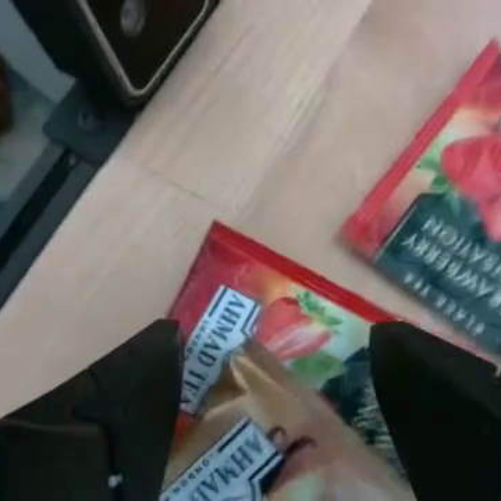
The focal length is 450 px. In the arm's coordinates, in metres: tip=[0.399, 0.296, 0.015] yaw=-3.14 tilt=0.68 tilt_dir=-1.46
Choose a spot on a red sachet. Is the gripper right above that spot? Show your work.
Red sachet: at (260, 336)
Going straight down, the gripper lands at: (276, 329)
Error right in the image ~ -0.004 m
Error up in the image ~ -0.002 m
Image right, in the arm's axes = (cos(yaw), sin(yaw)) = (cos(-3.14), sin(-3.14)) = (-1.000, -0.002)
Image up, in the arm's axes = (-sin(yaw), cos(yaw)) = (0.002, -1.000)
Move = error right * image right + error up * image up = -0.004 * (-1.000, -0.002) + (-0.002) * (0.002, -1.000) = (0.004, 0.002) m
Goal = tip + move = (0.399, 0.296) + (0.004, 0.002) = (0.403, 0.298) m
Length of the move = sqrt(0.004**2 + 0.002**2) = 0.004 m
Lined up (within 0.02 m)? 0.004 < 0.02, so yes
